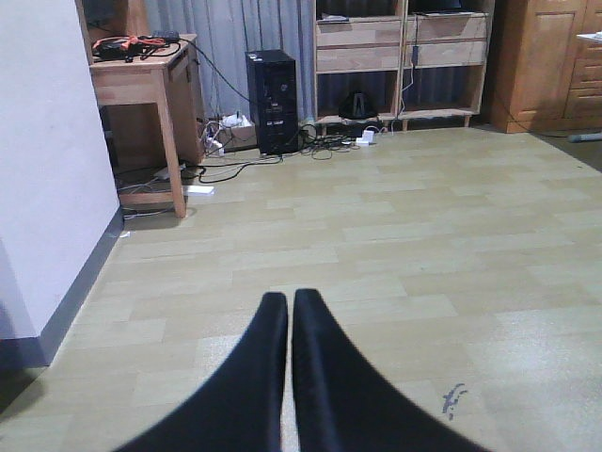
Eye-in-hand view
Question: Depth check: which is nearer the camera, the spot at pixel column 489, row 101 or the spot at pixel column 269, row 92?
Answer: The spot at pixel column 269, row 92.

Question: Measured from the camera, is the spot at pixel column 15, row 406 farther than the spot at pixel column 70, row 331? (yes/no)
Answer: No.

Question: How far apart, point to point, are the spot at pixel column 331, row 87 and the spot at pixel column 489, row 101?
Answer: Approx. 1.15 meters.

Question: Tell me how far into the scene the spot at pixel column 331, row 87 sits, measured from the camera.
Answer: Approx. 3.55 meters.

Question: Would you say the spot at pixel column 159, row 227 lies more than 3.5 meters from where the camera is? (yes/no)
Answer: No.

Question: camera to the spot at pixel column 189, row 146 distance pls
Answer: Approx. 2.89 meters.

